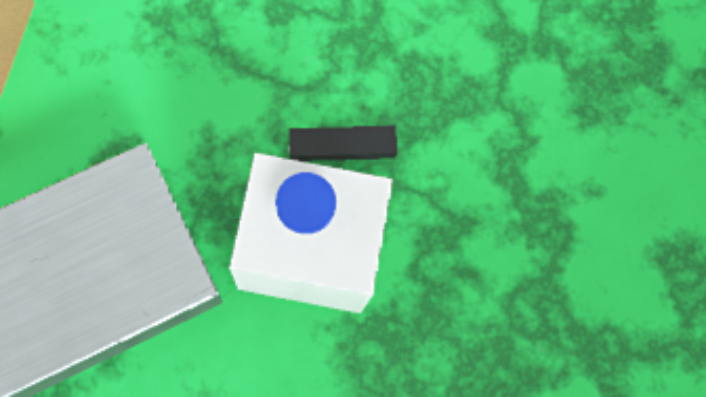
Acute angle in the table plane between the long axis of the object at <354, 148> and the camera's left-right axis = 3 degrees
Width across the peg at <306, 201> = 0.03 meters
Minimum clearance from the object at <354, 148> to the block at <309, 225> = 0.02 meters
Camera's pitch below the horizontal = 74 degrees
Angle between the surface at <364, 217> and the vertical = 90 degrees
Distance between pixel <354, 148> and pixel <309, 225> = 0.09 meters
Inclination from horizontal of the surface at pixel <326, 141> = 0 degrees
